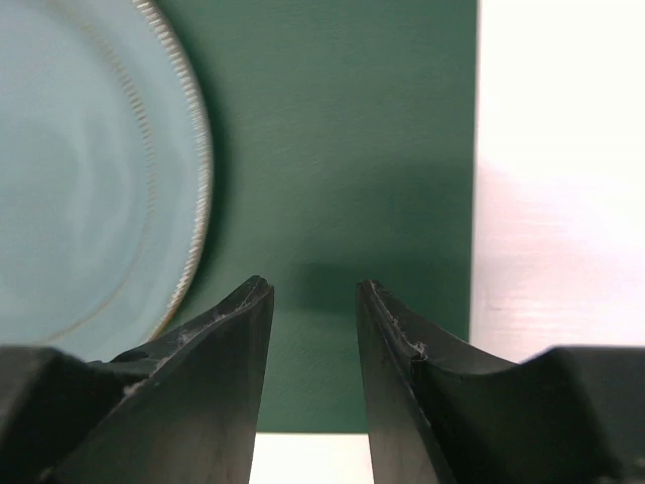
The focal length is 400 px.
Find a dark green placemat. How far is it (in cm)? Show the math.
Location: (341, 100)
Endpoints: (213, 215), (470, 215)
Span in pixels = 470 − 213 = 257 px
Physical span ≈ 12.1 cm
Distance = focal length × physical span ÷ span in pixels = 400 × 12.1 ÷ 257 = 18.8 cm
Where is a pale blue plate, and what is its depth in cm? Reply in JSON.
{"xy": [106, 161], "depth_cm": 18.3}
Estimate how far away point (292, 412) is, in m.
0.202
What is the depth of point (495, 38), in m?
0.173
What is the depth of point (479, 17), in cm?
17.2
